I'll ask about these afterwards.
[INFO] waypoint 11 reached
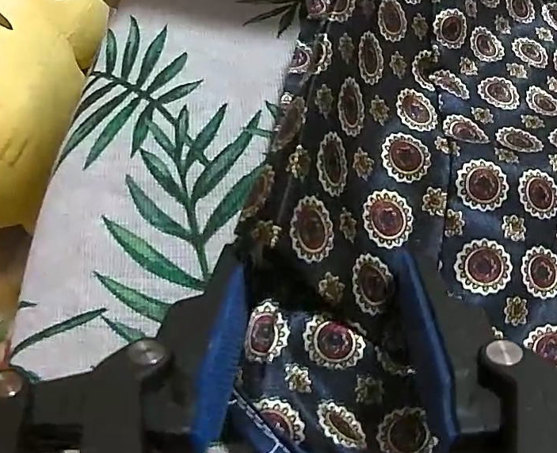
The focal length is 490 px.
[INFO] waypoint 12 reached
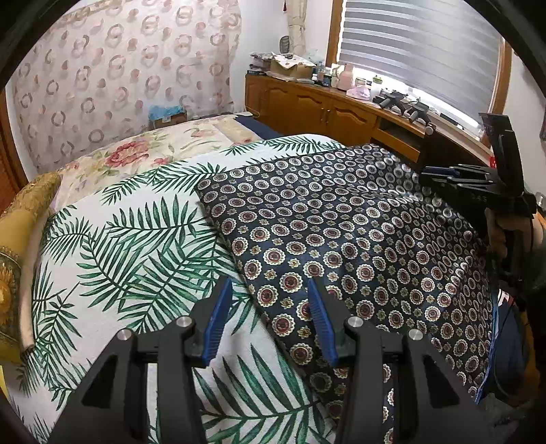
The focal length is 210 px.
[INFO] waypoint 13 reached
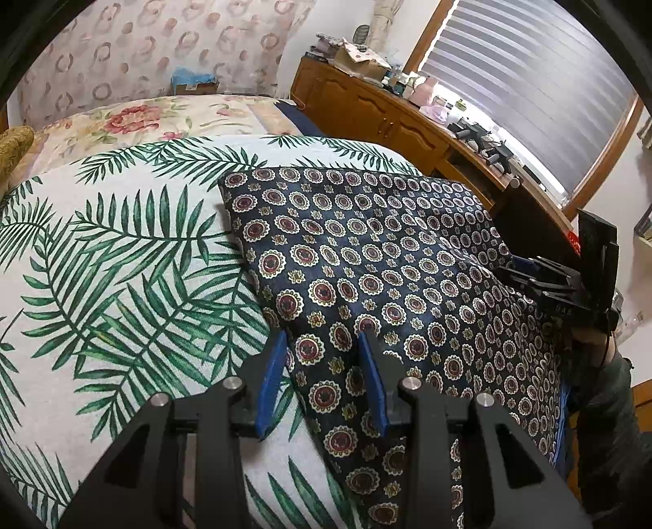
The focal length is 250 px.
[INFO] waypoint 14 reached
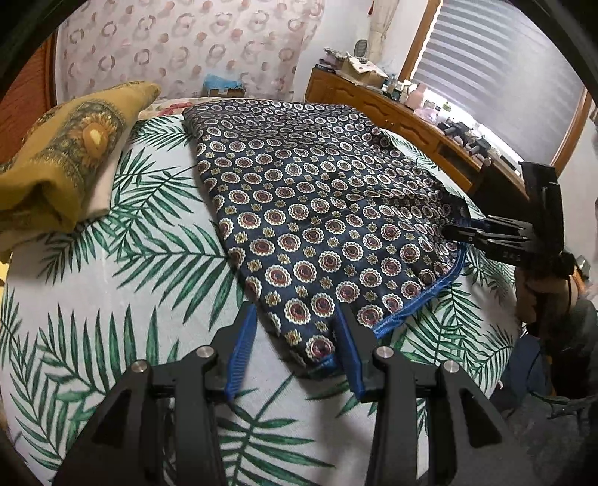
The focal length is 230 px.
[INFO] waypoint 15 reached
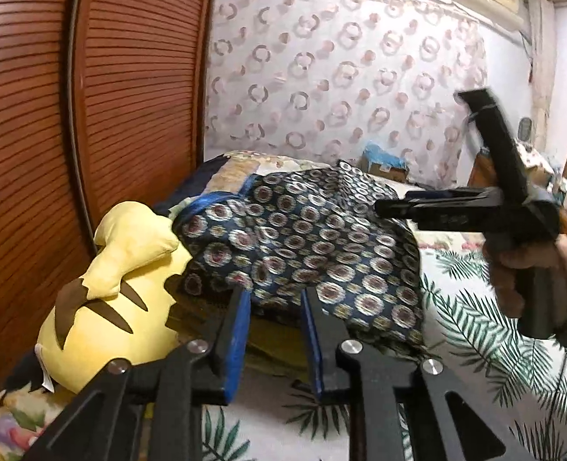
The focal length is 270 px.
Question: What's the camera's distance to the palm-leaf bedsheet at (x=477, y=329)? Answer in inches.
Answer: Somewhere near 9.0 inches.

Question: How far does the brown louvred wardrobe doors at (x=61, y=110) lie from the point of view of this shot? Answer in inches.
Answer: 15.7 inches.

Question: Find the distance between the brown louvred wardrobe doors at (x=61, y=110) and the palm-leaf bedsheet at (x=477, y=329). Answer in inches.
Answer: I get 32.3 inches.

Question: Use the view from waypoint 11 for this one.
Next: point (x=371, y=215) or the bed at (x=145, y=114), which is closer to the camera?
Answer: Going with point (x=371, y=215).

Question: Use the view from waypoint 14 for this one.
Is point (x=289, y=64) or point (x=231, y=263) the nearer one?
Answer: Point (x=231, y=263) is the nearer one.

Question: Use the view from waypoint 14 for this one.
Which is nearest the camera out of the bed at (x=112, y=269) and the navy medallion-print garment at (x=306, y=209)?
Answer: The bed sits closer.

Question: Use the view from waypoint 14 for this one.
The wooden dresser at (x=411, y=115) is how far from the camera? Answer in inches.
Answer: Somewhere near 46.2 inches.

